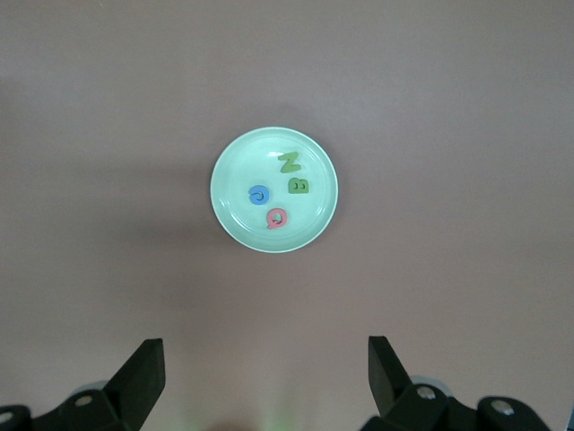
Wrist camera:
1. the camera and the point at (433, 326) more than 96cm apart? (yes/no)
No
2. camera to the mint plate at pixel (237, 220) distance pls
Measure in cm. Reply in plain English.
I'd say 56.5cm.
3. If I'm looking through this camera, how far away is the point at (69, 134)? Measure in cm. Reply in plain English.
Around 53.5cm.
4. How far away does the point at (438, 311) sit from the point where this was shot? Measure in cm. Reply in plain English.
Looks like 61.6cm.
